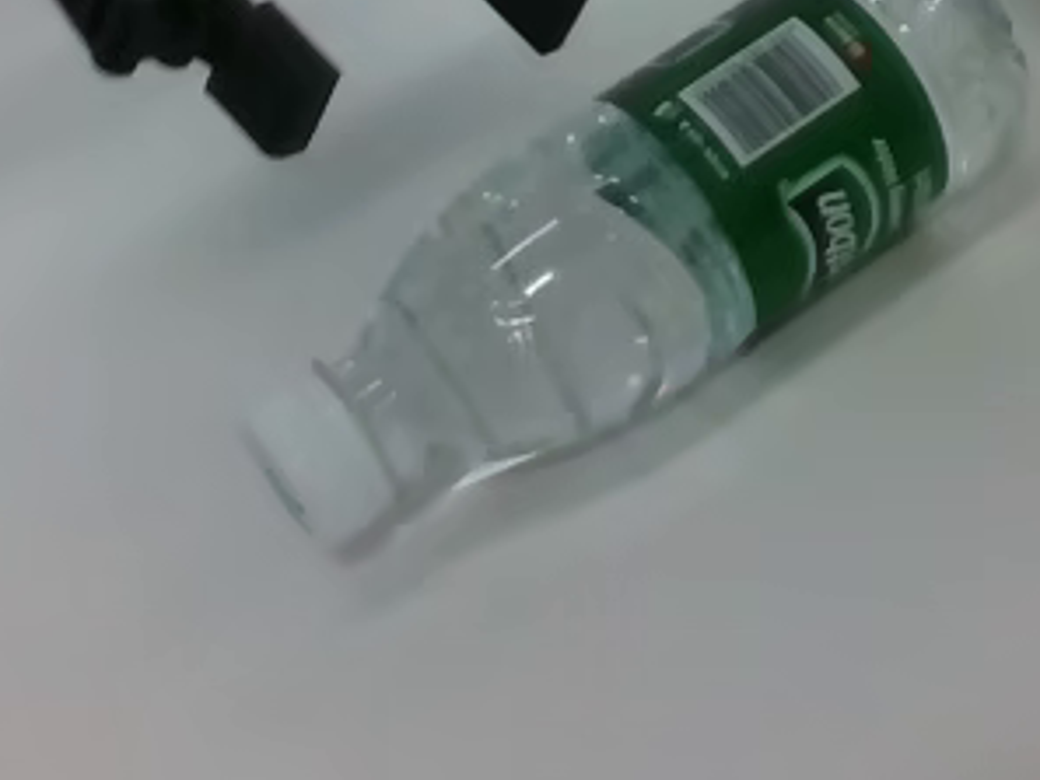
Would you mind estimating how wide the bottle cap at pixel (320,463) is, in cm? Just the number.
2.0
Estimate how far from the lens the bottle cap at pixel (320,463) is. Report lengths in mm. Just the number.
411
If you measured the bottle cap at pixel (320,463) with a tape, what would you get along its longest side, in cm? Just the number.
3.3
